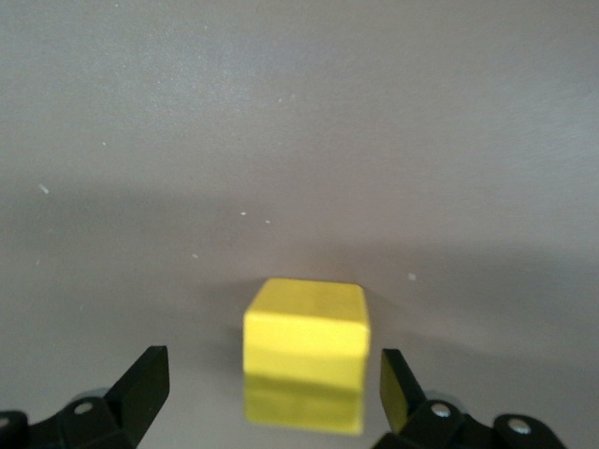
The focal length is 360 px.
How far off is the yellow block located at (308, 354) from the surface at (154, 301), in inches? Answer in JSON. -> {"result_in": 3.9}
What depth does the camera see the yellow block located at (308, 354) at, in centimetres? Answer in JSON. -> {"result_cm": 14.1}
